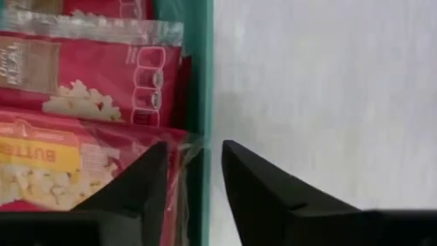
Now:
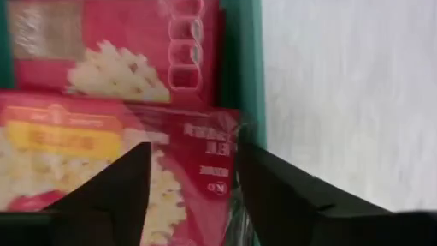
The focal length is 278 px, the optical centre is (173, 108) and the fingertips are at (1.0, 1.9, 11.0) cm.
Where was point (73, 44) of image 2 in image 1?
[49, 78]
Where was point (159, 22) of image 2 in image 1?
[126, 68]
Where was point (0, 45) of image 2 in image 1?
out of view
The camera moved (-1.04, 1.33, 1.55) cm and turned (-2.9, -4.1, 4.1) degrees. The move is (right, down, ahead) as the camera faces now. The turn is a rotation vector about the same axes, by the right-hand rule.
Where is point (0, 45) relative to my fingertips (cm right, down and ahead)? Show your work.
Same point in image 1: out of view, so can't triangulate
Depth ≈ 18.4 cm
Right of the camera ≈ -11.6 cm
Down from the camera ≈ -4.2 cm
From the fingertips = (right, down, depth) − fingertips = (-11.6, -4.2, 18.4) − (1.0, 1.9, 11.0) = (-12.6, -6.1, 7.4) cm
Would the fingertips close on that exact spot? no
